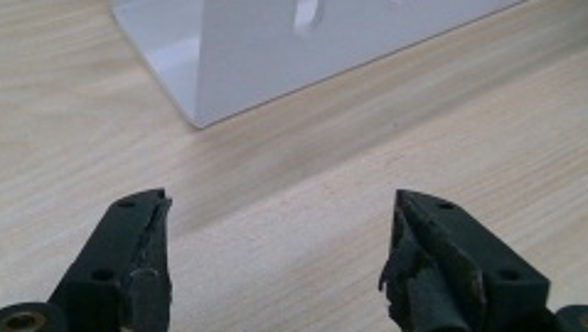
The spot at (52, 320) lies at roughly 2.6 inches from the camera.
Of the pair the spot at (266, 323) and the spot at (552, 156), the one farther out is the spot at (552, 156).
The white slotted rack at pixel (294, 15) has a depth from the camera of 6.2 inches.
